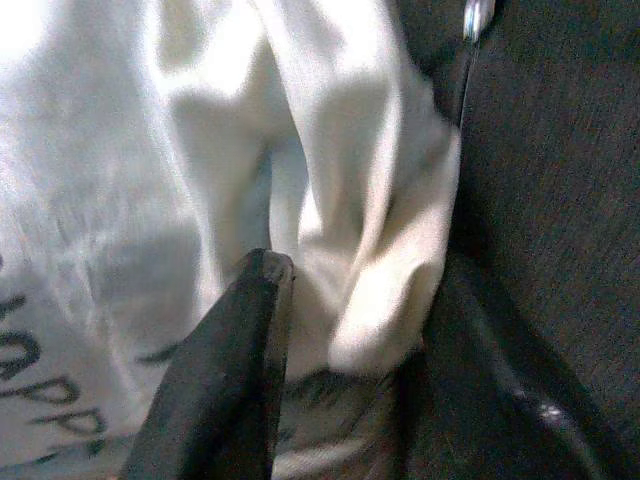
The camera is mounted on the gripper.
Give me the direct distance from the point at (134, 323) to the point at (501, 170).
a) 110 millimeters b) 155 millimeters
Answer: a)
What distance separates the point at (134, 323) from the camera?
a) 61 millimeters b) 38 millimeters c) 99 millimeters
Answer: c)
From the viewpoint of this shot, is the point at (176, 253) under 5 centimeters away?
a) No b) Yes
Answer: a)
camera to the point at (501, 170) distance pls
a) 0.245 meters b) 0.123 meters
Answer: b)
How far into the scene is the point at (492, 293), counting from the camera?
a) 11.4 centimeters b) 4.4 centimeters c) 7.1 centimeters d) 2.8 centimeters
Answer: c)
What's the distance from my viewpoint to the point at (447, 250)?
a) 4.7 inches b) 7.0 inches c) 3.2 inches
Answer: c)
